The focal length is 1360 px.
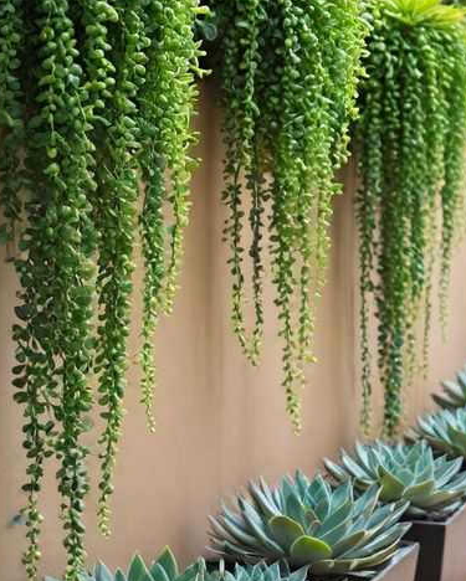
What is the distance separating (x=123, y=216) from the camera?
2.23m

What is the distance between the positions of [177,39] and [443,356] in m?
3.55

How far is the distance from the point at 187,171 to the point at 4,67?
525mm

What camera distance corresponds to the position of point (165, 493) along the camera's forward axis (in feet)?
10.0

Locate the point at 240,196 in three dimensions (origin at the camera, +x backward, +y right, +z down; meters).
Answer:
(-3.36, 0.02, -0.23)

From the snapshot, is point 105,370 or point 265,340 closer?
point 105,370

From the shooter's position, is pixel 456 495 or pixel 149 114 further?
pixel 456 495

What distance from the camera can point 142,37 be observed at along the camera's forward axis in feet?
7.28

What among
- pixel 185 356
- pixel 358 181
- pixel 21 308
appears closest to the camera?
pixel 21 308

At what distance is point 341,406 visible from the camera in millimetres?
4273

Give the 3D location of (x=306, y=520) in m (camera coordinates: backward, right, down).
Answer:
(-2.97, 0.16, 0.51)

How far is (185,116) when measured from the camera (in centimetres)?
238

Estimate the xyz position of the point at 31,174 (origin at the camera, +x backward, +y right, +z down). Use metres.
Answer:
(-2.14, -0.31, -0.18)

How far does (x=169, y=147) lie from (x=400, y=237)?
5.87ft

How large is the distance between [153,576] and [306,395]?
1579 millimetres

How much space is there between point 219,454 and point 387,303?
0.98 metres

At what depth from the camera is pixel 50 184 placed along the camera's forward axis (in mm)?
2093

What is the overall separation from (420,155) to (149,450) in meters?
1.44

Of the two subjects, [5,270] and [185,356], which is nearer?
[5,270]

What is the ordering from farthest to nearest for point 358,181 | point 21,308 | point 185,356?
point 358,181 > point 185,356 > point 21,308

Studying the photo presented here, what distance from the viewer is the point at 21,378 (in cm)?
227

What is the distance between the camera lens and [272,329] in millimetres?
3726

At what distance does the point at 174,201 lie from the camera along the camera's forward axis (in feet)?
7.90
